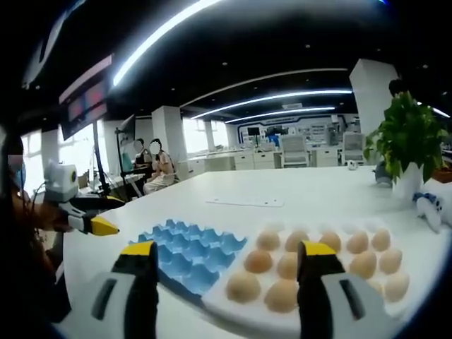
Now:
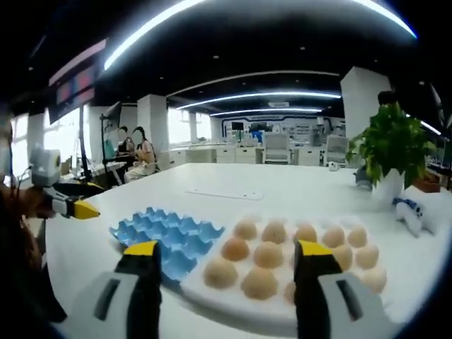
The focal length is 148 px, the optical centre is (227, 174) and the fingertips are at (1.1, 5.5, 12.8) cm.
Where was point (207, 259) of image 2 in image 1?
[229, 272]
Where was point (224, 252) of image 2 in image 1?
[247, 264]
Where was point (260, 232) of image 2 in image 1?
[284, 241]
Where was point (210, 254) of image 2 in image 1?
[233, 267]
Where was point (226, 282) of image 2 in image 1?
[249, 296]
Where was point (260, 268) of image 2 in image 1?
[284, 280]
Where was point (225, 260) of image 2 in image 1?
[248, 273]
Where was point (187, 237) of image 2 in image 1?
[209, 250]
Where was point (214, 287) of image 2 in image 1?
[236, 301]
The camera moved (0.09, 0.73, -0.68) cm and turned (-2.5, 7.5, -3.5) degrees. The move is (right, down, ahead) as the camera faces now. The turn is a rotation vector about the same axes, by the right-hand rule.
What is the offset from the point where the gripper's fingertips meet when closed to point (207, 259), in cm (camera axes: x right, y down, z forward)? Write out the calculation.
In image 1: (229, 272)
Lens distortion: too large to triangulate
Depth ≈ 18.5 cm
Right of the camera ≈ -2.9 cm
Down from the camera ≈ 12.1 cm
Offset = (right, down, depth) - fingertips = (-2.9, 12.1, 18.5) - (1.1, 5.5, 12.8) = (-4.0, 6.6, 5.7) cm
Between the fingers? no
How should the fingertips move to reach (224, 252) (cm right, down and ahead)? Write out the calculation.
In image 1: (247, 264)
Lens distortion: too large to triangulate
Depth ≈ 19.5 cm
Right of the camera ≈ -0.5 cm
Down from the camera ≈ 11.3 cm
Offset = (right, down, depth) - fingertips = (-0.5, 11.3, 19.5) - (1.1, 5.5, 12.8) = (-1.6, 5.8, 6.7) cm
Between the fingers? no
